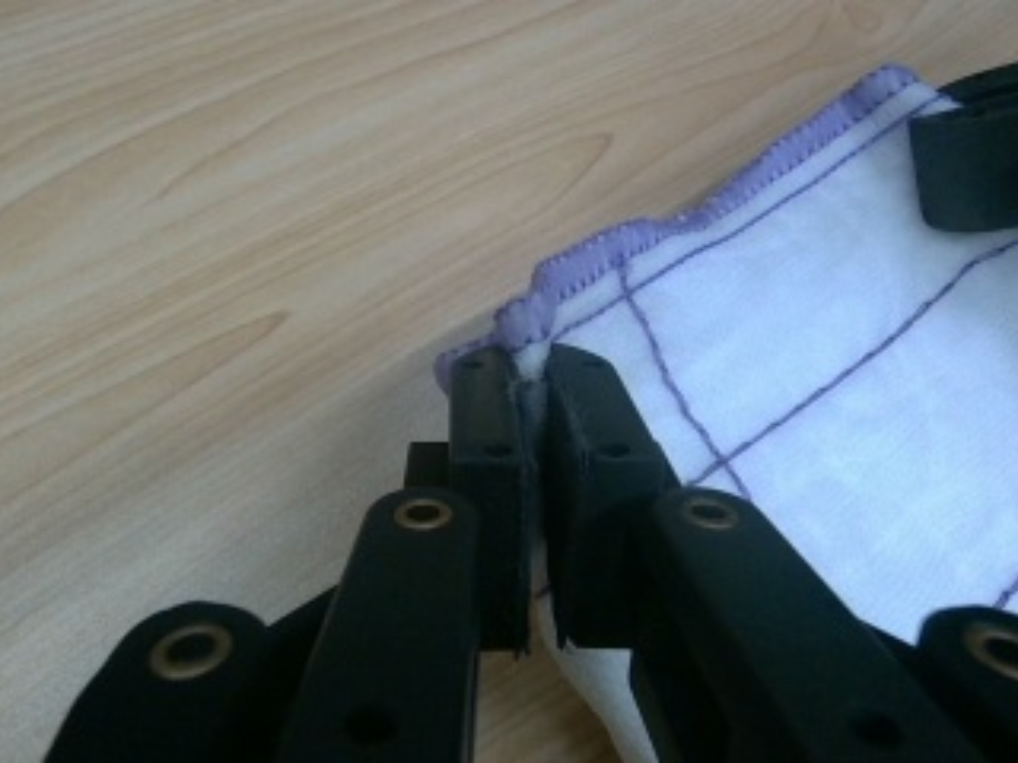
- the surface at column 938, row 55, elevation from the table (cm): 0
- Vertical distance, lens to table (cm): 13
